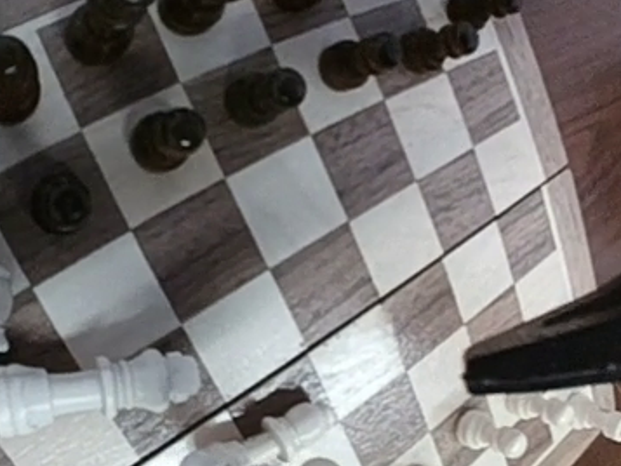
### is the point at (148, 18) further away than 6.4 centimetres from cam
yes

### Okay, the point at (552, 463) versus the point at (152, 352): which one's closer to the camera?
point at (152, 352)

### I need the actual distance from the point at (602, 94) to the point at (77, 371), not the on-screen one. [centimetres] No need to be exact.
29

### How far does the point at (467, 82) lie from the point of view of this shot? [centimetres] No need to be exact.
21

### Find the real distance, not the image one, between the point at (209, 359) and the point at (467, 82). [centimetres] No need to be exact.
13

